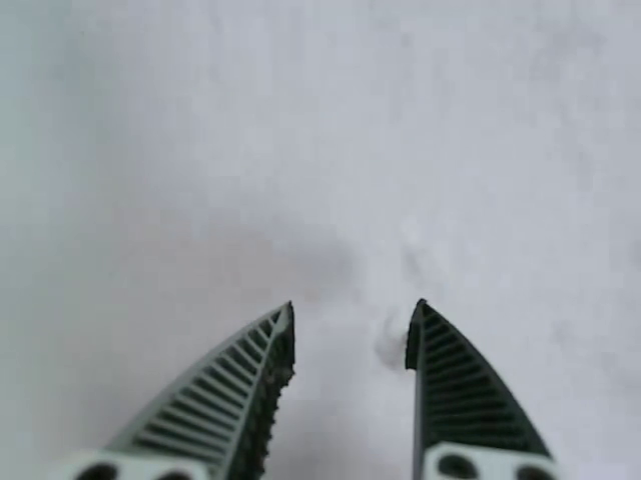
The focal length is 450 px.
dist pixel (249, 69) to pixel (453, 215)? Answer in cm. 8 centimeters
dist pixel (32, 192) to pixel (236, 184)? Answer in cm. 8 centimeters
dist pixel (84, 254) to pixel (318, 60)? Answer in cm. 11 centimeters
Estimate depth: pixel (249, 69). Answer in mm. 154 millimeters
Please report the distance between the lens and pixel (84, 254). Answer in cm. 18 centimeters
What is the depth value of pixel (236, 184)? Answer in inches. 6 inches
